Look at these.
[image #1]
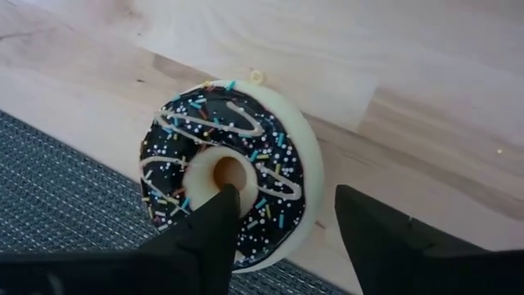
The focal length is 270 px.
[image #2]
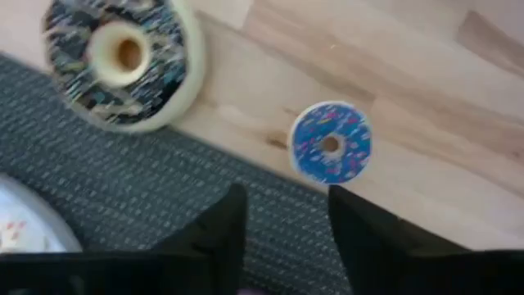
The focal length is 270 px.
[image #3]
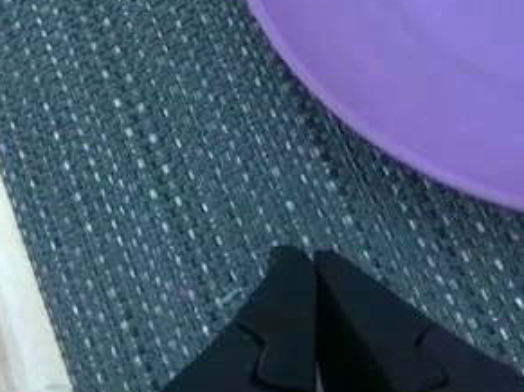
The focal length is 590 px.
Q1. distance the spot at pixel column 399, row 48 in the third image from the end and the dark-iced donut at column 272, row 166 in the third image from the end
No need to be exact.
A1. 8 cm

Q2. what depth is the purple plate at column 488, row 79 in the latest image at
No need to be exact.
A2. 15 cm

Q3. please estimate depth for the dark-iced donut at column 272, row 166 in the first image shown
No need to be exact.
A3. 10 cm

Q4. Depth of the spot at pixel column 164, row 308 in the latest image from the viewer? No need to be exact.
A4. 17 cm

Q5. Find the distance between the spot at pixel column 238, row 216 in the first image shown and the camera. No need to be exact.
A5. 10 cm

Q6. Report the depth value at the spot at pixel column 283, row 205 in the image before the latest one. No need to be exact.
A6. 17 cm

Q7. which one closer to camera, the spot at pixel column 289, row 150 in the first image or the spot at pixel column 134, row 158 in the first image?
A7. the spot at pixel column 289, row 150 in the first image

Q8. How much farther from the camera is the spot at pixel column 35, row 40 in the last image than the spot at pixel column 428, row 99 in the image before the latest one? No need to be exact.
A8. 3 cm

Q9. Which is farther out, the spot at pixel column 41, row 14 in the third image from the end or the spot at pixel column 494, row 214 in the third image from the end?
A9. the spot at pixel column 41, row 14 in the third image from the end

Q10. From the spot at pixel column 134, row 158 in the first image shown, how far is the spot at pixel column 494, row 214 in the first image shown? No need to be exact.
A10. 18 cm

